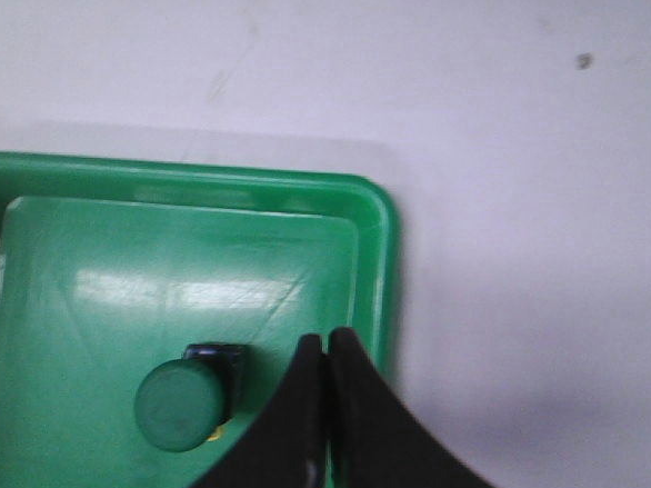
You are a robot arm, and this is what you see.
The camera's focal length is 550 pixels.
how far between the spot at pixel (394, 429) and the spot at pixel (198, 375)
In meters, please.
0.176 m
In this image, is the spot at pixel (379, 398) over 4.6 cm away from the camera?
Yes
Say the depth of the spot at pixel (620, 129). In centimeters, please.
32.5 cm
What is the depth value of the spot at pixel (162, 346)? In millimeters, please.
318 mm
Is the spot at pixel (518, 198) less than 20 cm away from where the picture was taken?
No
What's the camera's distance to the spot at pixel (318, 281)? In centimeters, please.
32.0 cm
